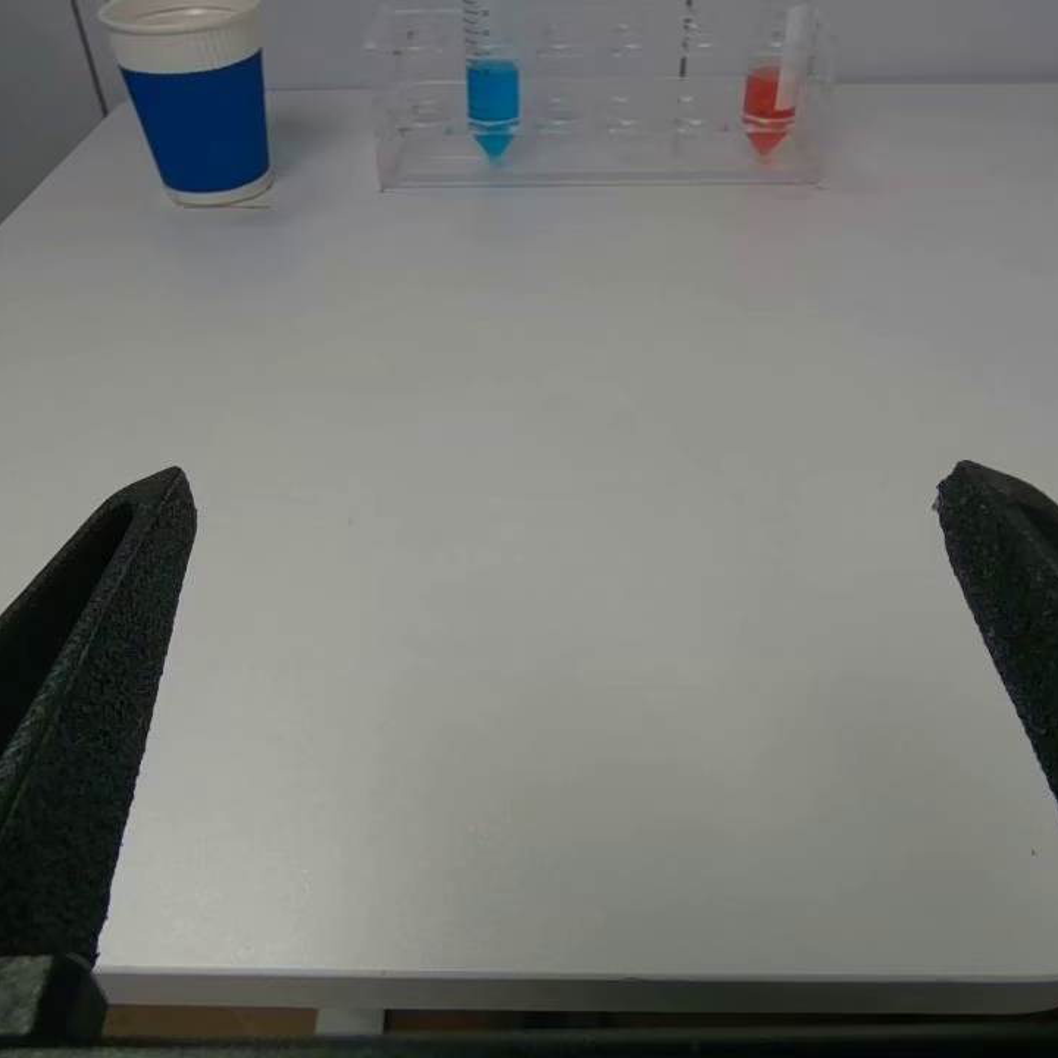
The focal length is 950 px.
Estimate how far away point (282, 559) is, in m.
0.301
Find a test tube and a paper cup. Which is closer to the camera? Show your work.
Test tube: at (484, 46), depth ≈ 50.2 cm
Paper cup: at (190, 53), depth ≈ 44.8 cm
Depths: 44.8 < 50.2
Closer to the camera: paper cup
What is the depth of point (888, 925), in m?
0.208
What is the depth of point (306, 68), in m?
0.651
